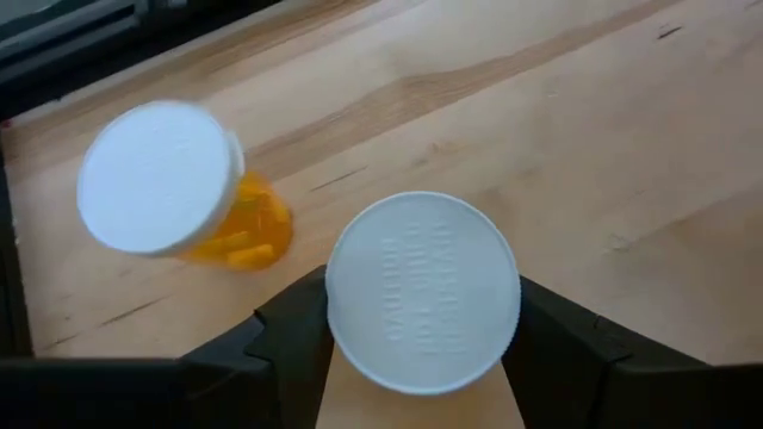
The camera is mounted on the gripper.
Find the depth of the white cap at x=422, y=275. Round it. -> 9 cm, roughly.
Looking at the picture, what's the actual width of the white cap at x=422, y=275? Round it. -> Somewhere near 4 cm.
